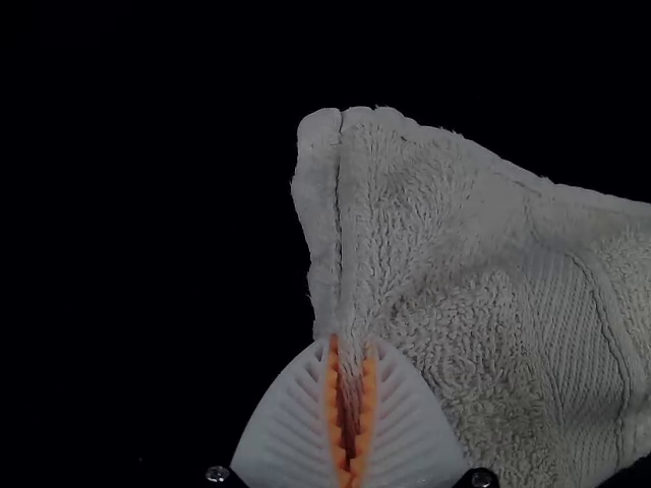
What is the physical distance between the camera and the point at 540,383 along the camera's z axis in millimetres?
148

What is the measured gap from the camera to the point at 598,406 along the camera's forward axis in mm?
145

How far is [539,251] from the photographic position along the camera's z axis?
16.2 centimetres

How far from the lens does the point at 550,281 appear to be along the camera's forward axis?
0.520 feet

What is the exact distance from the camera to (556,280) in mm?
159

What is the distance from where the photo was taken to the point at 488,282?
157 mm

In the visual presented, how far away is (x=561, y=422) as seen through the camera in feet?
0.48
